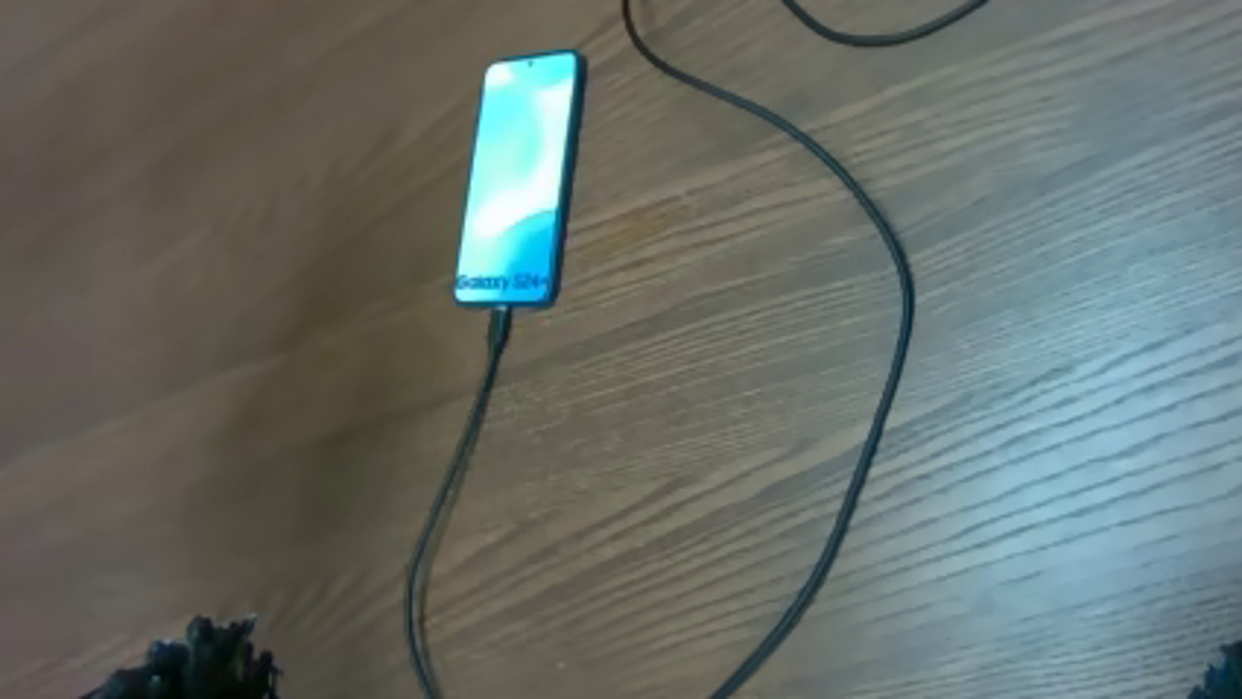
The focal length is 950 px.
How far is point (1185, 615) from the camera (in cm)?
38.9
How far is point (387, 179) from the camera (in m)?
0.64
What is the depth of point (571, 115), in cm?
56.9
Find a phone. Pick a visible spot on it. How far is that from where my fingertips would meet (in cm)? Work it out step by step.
Where the fingertips would meet: at (748, 687), depth ≈ 9.5 cm
Phone: at (509, 226), depth ≈ 57.2 cm
Ahead = object depth − fingertip depth = 57.2 − 9.5 = 47.7 cm
Right of the fingertips ≈ -14.5 cm
Down from the fingertips ≈ -10.2 cm
Straight-line distance = √(ahead² + right² + down²) = √(47.7² + (-14.5)² + (-10.2)²) = 50.9 cm
